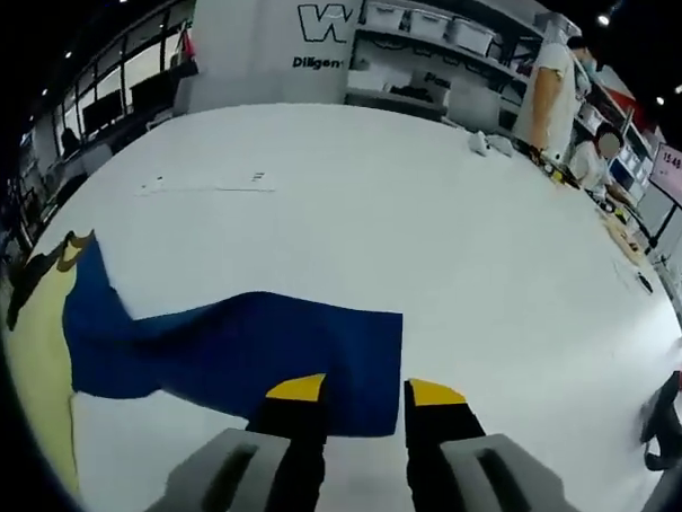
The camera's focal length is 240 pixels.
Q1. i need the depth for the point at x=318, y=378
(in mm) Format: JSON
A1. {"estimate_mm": 100}

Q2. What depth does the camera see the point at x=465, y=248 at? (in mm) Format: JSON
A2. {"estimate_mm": 234}

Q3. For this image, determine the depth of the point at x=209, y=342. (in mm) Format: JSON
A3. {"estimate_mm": 138}

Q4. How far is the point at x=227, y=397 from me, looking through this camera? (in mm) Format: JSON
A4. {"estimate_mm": 116}

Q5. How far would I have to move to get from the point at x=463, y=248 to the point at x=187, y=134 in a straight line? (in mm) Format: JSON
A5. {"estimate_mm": 681}

